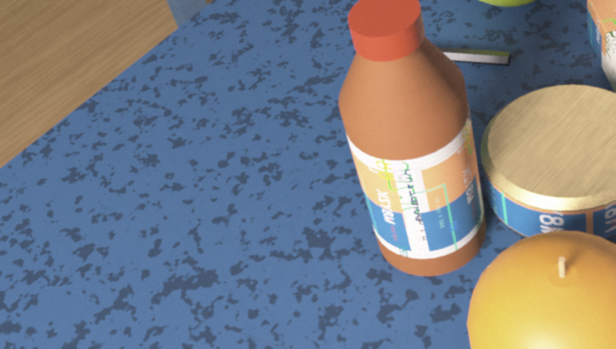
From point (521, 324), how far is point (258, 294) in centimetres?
16.4

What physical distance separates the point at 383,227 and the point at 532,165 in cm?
7.9

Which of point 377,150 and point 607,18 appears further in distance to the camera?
point 607,18

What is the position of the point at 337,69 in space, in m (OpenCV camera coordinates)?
(0.019, -0.067, 0.577)

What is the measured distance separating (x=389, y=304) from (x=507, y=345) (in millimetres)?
105

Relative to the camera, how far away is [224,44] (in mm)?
622

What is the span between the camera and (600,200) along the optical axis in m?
0.420

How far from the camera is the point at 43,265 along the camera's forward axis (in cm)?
52.2

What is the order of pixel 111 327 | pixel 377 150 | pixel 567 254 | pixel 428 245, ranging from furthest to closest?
pixel 111 327 > pixel 428 245 > pixel 377 150 > pixel 567 254

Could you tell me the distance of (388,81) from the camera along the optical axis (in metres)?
0.374

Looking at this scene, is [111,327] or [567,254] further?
[111,327]

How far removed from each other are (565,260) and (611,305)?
0.96 inches

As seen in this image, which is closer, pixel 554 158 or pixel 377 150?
pixel 377 150

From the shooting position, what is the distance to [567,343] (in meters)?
0.338

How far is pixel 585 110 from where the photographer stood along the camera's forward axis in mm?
456

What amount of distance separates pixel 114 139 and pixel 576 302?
0.337m

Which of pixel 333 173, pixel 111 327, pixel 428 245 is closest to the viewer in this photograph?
pixel 428 245

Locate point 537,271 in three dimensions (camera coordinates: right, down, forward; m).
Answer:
(0.090, 0.038, 0.354)

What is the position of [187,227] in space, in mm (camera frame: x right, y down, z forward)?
(-69, 30, 515)

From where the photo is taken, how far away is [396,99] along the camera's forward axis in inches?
14.82

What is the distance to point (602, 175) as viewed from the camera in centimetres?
42.6

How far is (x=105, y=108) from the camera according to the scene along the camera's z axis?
0.605 meters
